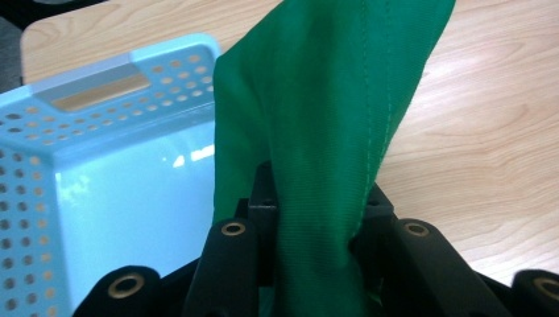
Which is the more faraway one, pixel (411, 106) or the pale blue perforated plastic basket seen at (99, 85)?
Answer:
pixel (411, 106)
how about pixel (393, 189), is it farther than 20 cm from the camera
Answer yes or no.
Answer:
yes
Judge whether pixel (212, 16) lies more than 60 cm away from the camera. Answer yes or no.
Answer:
no
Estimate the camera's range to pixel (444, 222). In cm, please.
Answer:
25.2
